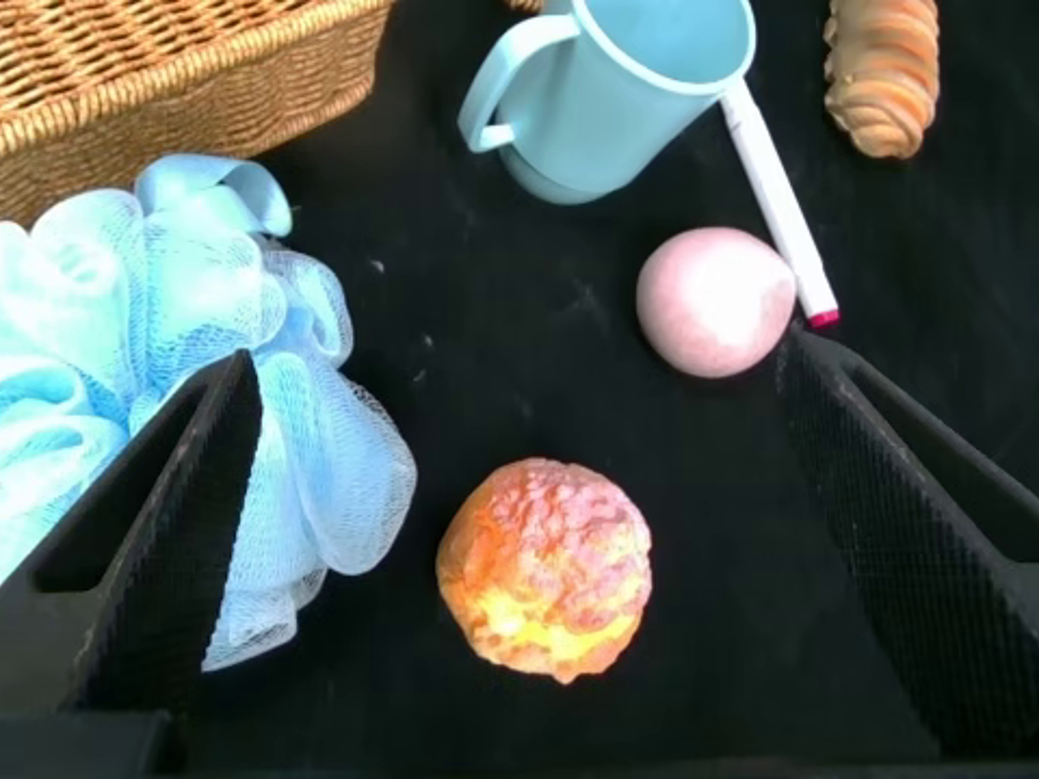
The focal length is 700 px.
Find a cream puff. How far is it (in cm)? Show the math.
Pixel: (544, 570)
Opposite edges: (444, 538), (648, 596)
Size in pixels = √((648 − 444)² + (596 − 538)²) = 212 px
True size ≈ 7.3 cm
Distance from the camera = focal length × true size / size in pixels = 700 × 7.3 / 212 = 24.1 cm
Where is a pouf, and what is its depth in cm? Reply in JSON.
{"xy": [85, 412], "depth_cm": 14.8}
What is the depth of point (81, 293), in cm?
15.0
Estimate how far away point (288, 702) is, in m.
0.235
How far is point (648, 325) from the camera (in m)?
0.310
